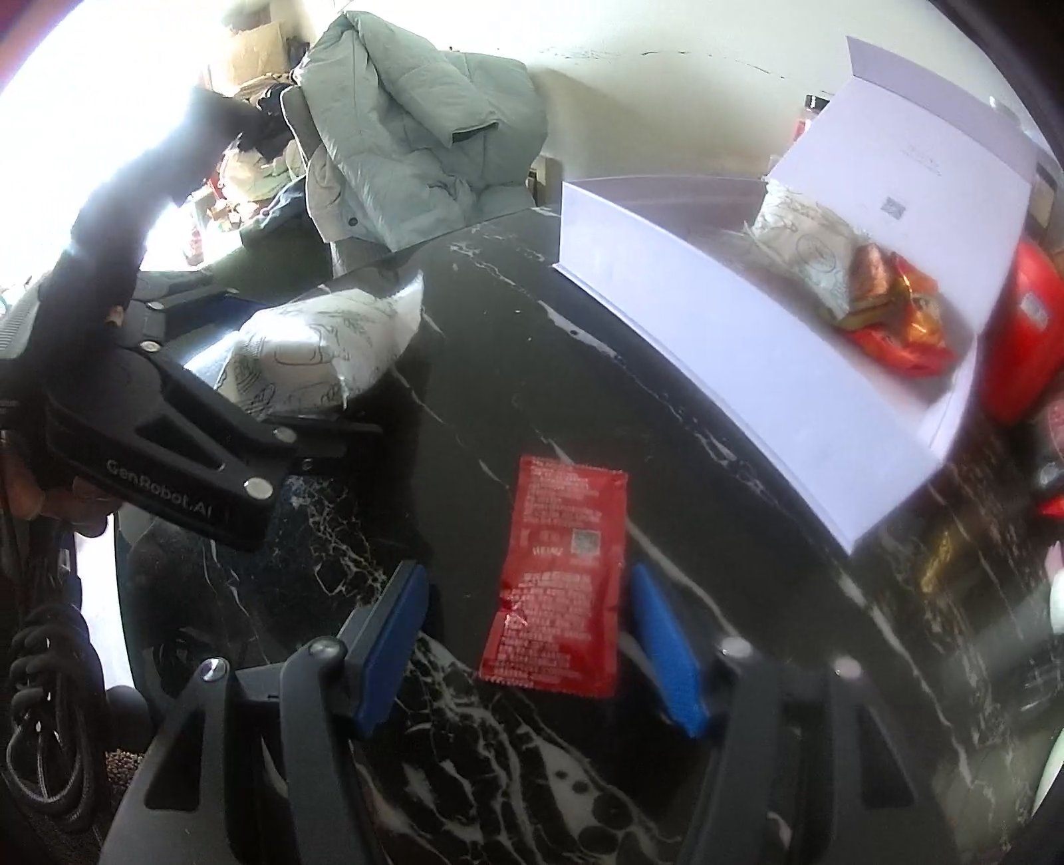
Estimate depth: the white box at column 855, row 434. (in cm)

10.7 cm

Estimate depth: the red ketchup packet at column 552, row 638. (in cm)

11.2 cm

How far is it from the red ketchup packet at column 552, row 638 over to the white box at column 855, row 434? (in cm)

12.2 cm

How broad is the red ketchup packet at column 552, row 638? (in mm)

37 mm

